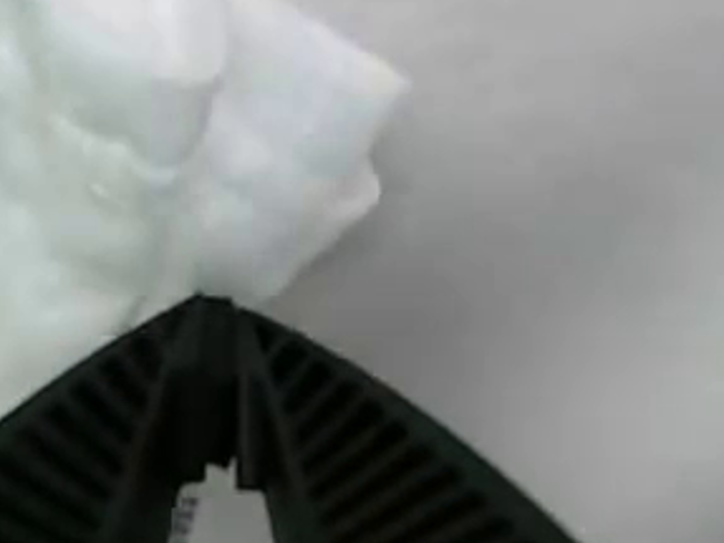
From this vantage point, how far off is the white shirt at (245,162) (millimeters)? Tell me briefly. Answer: Looks like 137 mm.
I need to know if point (710,372) is closer than 400 mm to the camera. (yes/no) Answer: Yes.
Next: point (76,369) or point (472,316), which is closer to the camera? Tell me briefly. Answer: That would be point (76,369).
Estimate how far from the lens point (498,314) is. [millimeters] Tell me briefly. Answer: I'd estimate 159 mm.
Point (13,150) or point (525,405), farther from camera? Tell me briefly. Answer: Point (525,405) is the farther one.
Estimate the distance that separates the white shirt at (245,162) and point (498,314). [millimeters] Tell me briefly. Answer: Roughly 44 mm.
Looking at this photo, what's the depth of point (185,405) (millimeters)? Tell me briefly. Answer: Somewhere near 118 mm.
